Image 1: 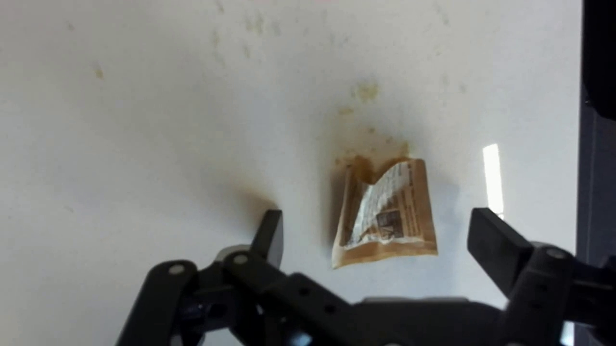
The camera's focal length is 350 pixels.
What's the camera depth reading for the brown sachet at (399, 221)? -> About 15.3 centimeters
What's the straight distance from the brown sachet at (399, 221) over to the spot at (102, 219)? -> About 12.4 centimeters
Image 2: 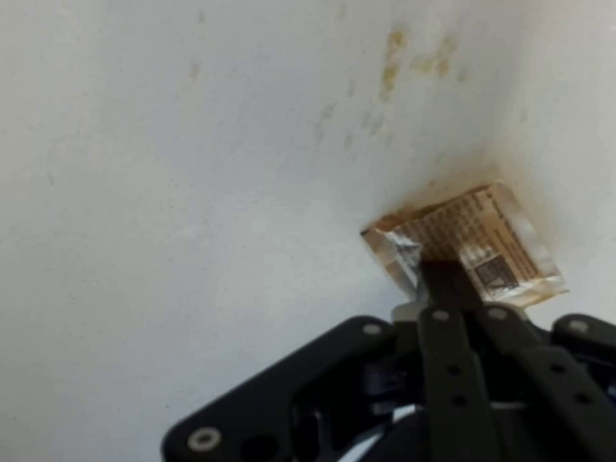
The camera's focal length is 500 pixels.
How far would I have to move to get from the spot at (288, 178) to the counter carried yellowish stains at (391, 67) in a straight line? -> About 4.7 centimeters
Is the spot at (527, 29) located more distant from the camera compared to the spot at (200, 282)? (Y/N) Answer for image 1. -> Y
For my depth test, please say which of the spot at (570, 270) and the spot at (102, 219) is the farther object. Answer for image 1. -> The spot at (102, 219)
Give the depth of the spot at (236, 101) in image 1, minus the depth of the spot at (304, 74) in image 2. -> -2.2 centimeters
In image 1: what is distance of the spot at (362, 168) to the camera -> About 14.8 centimeters
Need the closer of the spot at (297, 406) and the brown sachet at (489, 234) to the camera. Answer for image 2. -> The spot at (297, 406)
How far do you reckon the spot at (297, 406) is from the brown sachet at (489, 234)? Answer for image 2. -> About 9.3 centimeters
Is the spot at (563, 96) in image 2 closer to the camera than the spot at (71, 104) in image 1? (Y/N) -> N
